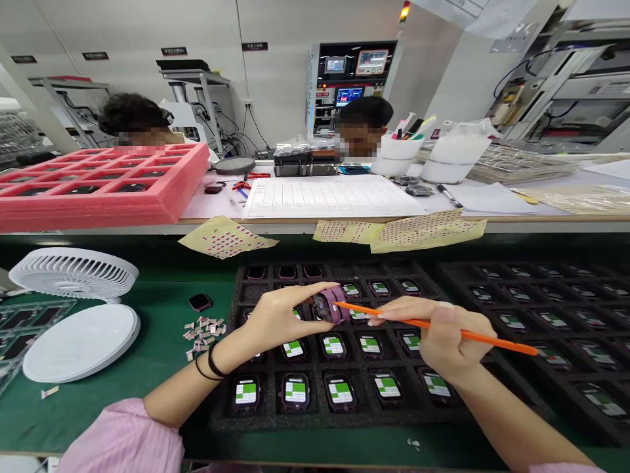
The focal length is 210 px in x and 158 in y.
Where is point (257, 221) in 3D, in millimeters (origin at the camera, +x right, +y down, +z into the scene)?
(-97, -34, 336)

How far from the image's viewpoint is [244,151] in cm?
273.8

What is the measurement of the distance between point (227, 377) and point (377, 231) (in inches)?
15.28

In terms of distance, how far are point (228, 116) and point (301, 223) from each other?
10.371 feet

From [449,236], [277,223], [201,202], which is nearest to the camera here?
[277,223]

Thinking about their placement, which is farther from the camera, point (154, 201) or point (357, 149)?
point (357, 149)

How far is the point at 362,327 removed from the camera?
39.3 centimetres

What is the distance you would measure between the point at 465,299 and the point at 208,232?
1.787 ft

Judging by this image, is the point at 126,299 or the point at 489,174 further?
the point at 489,174

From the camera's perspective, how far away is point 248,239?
38.3 cm

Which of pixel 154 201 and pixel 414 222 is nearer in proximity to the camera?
pixel 154 201

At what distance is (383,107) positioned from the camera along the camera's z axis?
0.82 metres

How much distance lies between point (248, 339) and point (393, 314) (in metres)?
0.16

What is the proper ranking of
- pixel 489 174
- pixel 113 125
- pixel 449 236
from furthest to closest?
1. pixel 113 125
2. pixel 489 174
3. pixel 449 236

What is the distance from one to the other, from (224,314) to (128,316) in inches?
7.35

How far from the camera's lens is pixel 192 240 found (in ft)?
1.21

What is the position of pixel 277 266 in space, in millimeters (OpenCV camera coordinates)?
(-95, 100, 510)

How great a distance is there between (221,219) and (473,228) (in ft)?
1.41

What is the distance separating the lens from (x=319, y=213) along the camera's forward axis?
353 mm

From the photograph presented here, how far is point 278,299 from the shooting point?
8.94 inches

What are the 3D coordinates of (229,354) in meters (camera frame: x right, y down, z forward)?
(-0.096, 0.175, 0.219)

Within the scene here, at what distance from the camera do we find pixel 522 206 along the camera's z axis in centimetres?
43.0

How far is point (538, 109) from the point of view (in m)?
1.12
